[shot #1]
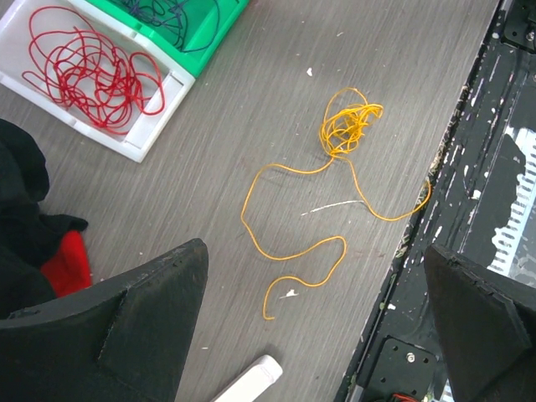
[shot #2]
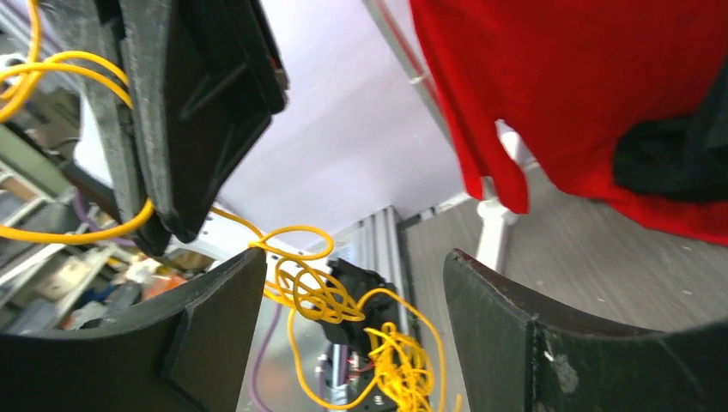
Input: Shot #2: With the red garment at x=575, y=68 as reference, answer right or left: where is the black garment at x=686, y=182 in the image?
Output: right
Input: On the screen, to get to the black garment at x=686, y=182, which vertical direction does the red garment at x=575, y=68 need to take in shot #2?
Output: down
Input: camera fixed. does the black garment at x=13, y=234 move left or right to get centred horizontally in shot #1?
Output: right
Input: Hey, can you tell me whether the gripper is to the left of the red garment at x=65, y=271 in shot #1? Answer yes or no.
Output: no
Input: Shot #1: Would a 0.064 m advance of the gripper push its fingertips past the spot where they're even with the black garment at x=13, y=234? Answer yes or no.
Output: no
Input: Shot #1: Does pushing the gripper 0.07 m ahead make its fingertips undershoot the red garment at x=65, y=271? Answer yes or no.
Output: yes
